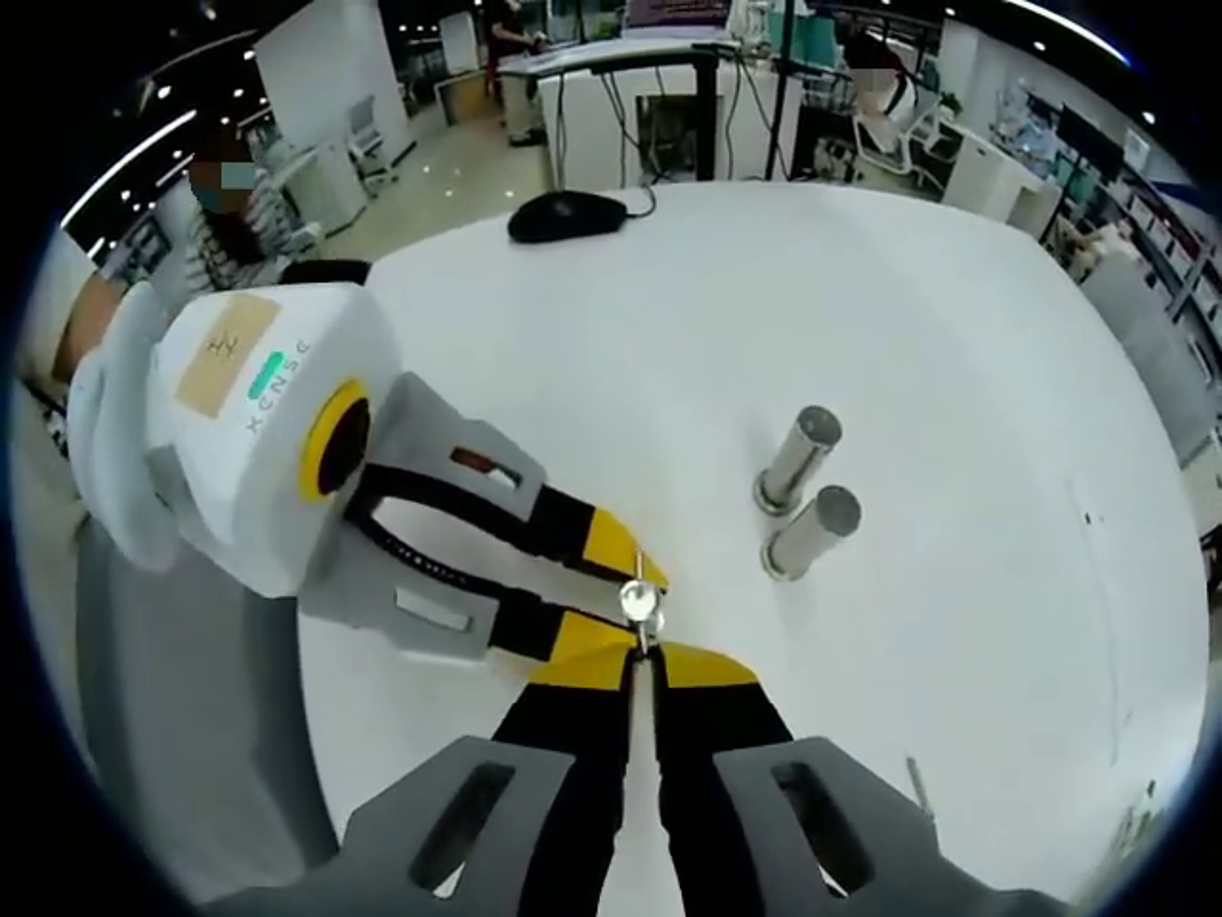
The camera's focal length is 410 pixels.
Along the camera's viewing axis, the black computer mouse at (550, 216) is 0.307 metres out.
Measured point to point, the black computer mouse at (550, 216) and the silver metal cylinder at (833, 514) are 0.331 metres apart.
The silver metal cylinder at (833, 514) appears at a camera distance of 0.128 metres.
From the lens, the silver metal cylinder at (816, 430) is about 0.145 metres away.
